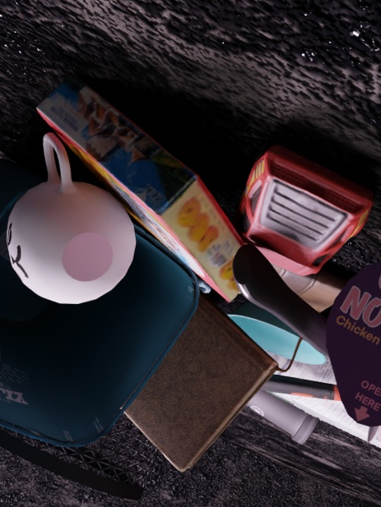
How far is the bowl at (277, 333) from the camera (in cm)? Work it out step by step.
Edges: (242, 304), (320, 364)
Physical size ~ 10.8 cm
Size in the image = sqrt((320 - 242)**2 + (364 - 304)**2) = 98 px
Focal length ~ 760 px
Distance = focal length * physical size / size in the image = 760 * 10.8 / 98 = 83.8 cm
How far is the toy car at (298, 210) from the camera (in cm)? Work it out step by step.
Edges: (248, 175), (360, 231)
Physical size ~ 9.1 cm
Size in the image = sqrt((360 - 248)**2 + (231 - 175)**2) = 125 px
Distance = focal length * physical size / size in the image = 760 * 9.1 / 125 = 55.3 cm
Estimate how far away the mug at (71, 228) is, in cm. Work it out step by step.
Edges: (47, 133), (81, 303)
Physical size ~ 12.6 cm
Size in the image = sqrt((81 - 47)**2 + (303 - 133)**2) = 173 px
Distance = focal length * physical size / size in the image = 760 * 12.6 / 173 = 55.4 cm
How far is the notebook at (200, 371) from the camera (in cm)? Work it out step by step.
Edges: (239, 328), (145, 437)
Physical size ~ 14.8 cm
Size in the image = sqrt((239 - 145)**2 + (437 - 328)**2) = 144 px
Distance = focal length * physical size / size in the image = 760 * 14.8 / 144 = 78.1 cm
